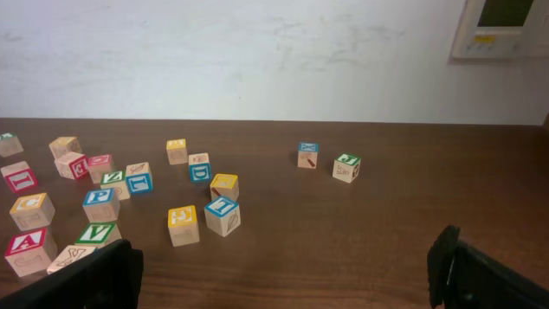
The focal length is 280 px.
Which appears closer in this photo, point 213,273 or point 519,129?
point 213,273

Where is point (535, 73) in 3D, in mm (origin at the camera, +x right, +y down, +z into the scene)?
(533, -166, 575)

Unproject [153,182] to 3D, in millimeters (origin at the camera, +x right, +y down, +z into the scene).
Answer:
(-185, 42, 428)

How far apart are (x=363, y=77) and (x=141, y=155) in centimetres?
46.3

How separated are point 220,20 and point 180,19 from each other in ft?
0.255

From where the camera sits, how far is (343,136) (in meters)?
0.574

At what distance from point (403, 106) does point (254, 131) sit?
0.334 meters

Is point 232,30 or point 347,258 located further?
point 232,30

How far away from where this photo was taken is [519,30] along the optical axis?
52.8 centimetres

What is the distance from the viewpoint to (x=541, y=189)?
0.419 meters

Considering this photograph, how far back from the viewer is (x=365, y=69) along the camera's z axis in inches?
22.84

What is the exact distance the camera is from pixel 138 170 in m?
0.398

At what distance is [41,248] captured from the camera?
278 millimetres

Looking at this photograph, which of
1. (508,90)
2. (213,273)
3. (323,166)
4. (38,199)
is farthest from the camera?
(508,90)

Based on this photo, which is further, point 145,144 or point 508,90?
point 508,90

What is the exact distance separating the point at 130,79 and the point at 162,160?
0.237 metres

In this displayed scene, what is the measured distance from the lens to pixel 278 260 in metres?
0.304

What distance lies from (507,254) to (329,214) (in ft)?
0.651

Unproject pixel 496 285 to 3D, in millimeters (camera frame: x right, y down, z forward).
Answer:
(53, 31, 68)

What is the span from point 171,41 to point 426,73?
52.7 cm

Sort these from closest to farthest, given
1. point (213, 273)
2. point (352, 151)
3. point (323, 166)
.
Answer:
point (213, 273), point (323, 166), point (352, 151)

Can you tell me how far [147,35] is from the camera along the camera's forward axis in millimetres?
553

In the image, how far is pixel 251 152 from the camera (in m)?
0.513
